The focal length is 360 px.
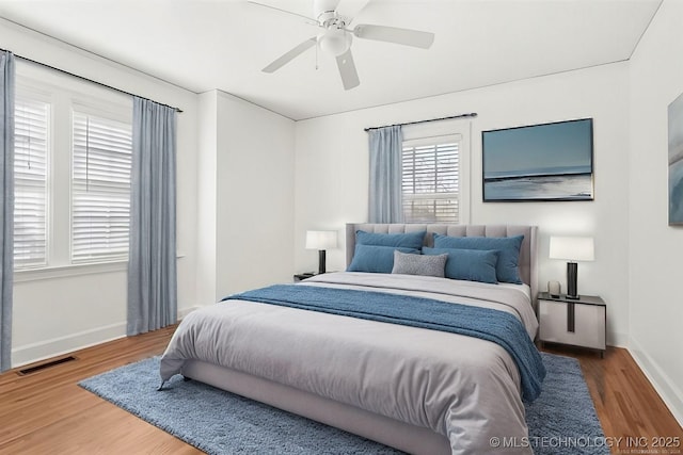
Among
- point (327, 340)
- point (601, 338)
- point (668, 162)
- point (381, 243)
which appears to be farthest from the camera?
point (381, 243)

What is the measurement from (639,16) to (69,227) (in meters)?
4.86

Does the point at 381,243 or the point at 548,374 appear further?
the point at 381,243

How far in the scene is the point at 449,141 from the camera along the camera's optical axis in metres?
4.18

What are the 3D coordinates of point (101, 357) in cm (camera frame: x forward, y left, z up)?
(303, 202, -110)

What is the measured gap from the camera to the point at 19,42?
2838 millimetres

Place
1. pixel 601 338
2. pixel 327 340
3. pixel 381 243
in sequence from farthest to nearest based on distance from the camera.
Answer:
pixel 381 243 > pixel 601 338 > pixel 327 340

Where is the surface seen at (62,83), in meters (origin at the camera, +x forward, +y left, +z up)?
(3.11, 2.41, 1.24)

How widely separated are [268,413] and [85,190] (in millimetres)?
2660

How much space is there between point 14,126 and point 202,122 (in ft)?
5.89

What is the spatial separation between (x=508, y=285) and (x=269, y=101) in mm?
3458

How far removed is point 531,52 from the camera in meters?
3.20

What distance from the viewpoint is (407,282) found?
3.07 m

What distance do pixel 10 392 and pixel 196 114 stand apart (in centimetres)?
315

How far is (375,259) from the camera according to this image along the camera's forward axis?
3.77 meters

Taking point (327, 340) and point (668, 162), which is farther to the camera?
point (668, 162)

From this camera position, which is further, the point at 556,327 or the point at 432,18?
the point at 556,327

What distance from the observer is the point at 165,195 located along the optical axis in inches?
152

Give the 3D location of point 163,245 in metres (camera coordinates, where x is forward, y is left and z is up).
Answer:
(3.83, 1.89, -0.19)

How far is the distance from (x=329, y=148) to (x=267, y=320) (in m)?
3.36

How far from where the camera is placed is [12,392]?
2.40m

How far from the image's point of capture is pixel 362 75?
368 centimetres

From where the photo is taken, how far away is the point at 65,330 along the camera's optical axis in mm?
3137
